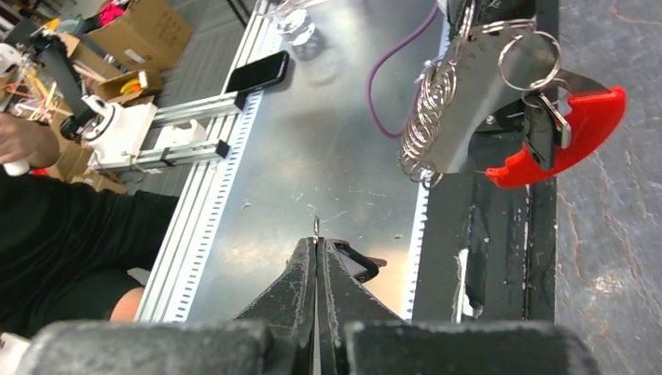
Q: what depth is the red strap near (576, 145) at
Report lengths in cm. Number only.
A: 19.2
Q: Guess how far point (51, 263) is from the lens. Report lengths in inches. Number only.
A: 34.7
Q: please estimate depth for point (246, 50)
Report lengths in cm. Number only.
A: 87.7
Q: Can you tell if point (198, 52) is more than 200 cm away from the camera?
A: Yes
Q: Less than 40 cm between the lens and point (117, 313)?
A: No
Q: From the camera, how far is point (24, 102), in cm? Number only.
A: 269.8
